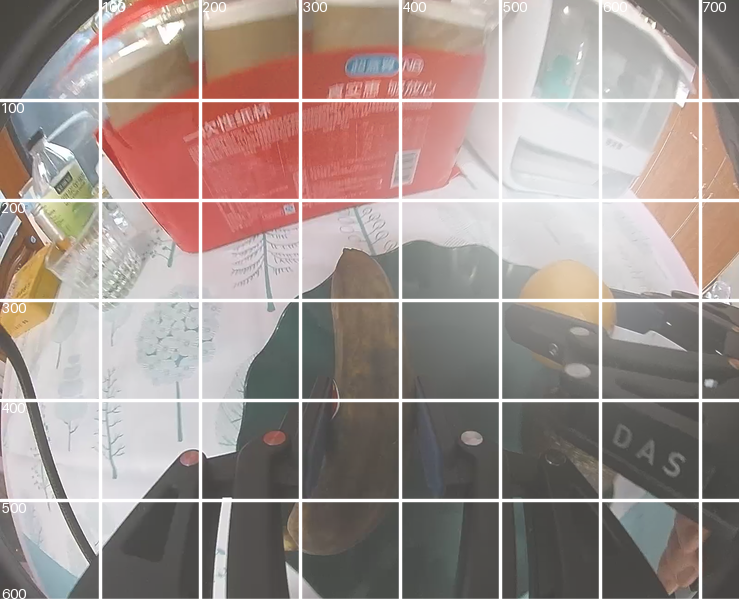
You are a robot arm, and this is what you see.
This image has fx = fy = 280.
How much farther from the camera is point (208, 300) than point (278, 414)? 5.4 cm.
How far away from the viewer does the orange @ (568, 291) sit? 10.1 cm.
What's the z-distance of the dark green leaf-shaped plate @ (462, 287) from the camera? 18.5 cm.
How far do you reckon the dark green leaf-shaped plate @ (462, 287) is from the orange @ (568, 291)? 8.8 cm.
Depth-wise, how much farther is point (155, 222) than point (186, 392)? 8.2 cm.
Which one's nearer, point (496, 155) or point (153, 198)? Point (153, 198).
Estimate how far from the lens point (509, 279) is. 18.2 cm.
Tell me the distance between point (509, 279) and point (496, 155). 15.1 cm.
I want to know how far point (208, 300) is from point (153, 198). 9.2 cm.
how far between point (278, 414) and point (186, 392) 7.9 cm.
